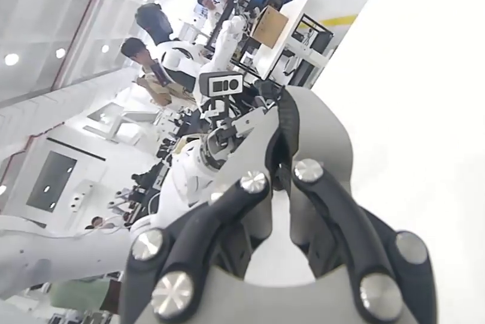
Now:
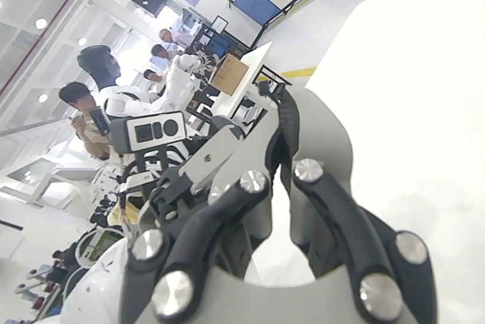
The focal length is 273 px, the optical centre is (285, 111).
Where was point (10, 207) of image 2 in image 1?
[94, 142]
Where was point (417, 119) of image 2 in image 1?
[425, 91]
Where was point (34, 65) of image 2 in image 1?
[93, 17]
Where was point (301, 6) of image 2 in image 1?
out of view
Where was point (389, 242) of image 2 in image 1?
on the gripper
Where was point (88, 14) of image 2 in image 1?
out of view
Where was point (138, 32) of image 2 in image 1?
out of view
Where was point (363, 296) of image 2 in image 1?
on the gripper
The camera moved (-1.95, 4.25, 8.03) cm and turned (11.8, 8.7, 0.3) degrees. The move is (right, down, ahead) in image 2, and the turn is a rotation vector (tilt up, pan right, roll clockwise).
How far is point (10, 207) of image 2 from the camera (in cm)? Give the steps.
Same point in image 1: (94, 142)
Lens distortion: too large to triangulate
Depth by eye ≈ 409.4 cm
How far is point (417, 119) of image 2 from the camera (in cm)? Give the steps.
Same point in image 1: (425, 91)
Lens distortion: small
Without the rotation = (425, 91) rotated by (-11.8, -8.7, -0.3) degrees = (377, 146)
Shift in x = 377 − 417 = -40 px
Pixels from centre = 377 − 285 = 92 px
Depth = (focal length × move right − pixels from centre × move ahead) / shift = (273 × (-1.95) − 92 × 8.03) / (-40) = (-532.35 − 738.76) / (-40) = -1271.11 / (-40) = 31.8 cm
